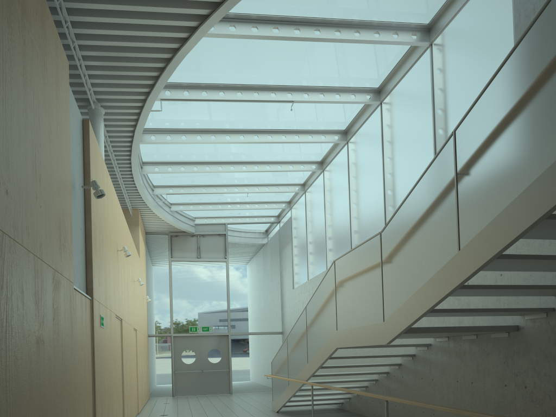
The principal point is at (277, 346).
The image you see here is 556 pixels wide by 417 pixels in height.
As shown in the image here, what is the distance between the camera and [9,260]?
261cm

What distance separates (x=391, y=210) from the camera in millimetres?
8256

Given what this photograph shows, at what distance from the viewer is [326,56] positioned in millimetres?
7284

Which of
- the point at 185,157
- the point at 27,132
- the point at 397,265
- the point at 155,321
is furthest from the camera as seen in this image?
the point at 155,321

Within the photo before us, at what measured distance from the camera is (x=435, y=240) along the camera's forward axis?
160 inches

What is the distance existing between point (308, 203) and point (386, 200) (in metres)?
5.13

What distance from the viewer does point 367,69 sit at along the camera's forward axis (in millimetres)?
7768

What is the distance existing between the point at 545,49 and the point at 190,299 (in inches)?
555

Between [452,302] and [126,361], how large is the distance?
580 cm

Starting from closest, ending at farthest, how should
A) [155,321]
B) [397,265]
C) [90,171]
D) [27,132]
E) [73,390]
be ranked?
[27,132]
[73,390]
[397,265]
[90,171]
[155,321]

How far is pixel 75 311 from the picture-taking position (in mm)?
4461

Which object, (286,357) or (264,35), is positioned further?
(286,357)

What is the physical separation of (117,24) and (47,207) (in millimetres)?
3484

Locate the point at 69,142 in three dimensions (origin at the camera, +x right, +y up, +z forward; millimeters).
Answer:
(-1920, 1881, 4253)

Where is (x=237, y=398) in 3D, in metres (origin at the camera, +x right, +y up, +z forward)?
(-1.28, -1.63, 14.43)

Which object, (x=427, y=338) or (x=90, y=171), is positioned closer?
(x=90, y=171)

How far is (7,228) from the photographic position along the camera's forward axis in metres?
2.59

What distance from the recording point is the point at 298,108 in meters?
8.92

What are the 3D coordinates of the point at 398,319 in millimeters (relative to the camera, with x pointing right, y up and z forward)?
(1231, 277, 4721)

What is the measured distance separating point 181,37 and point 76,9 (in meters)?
1.19

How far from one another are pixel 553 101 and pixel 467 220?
3.22ft

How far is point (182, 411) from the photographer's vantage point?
11.5 meters

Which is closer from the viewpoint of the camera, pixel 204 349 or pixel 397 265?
pixel 397 265
